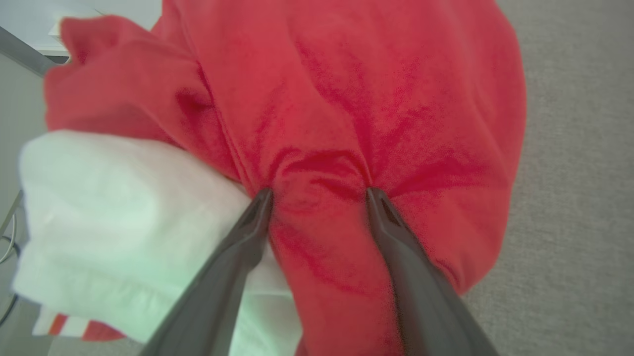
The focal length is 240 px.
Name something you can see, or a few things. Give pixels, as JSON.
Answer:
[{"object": "garment", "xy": [114, 198]}]

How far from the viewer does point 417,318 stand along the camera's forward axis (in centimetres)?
6.2

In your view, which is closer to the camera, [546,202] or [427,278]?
[427,278]

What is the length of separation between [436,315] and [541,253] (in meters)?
0.075

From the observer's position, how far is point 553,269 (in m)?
0.096

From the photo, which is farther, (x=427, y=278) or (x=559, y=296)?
(x=559, y=296)

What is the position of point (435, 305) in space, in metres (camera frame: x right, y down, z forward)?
(0.031, 0.031, 0.061)

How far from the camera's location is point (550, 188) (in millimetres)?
104

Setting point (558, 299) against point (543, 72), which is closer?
point (558, 299)

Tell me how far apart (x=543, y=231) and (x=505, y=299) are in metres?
0.034

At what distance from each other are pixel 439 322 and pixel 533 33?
0.171m

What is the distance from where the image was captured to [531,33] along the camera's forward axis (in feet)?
0.428

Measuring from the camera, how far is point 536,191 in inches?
4.12

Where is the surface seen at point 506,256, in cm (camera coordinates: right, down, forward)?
(8.0, 2.9, 9.9)

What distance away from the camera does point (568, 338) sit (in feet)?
0.293

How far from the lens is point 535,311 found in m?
0.093

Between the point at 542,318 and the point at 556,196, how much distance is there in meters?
0.053

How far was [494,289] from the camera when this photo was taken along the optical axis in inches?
3.82
